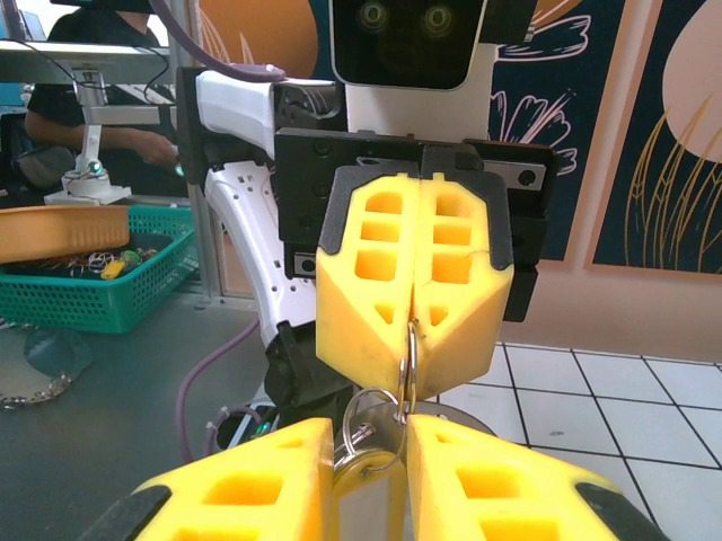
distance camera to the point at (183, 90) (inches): 17
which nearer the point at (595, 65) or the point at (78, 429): point at (78, 429)
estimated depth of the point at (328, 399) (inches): 17
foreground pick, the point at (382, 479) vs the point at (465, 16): point at (382, 479)
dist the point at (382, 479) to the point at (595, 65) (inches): 26
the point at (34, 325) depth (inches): 26
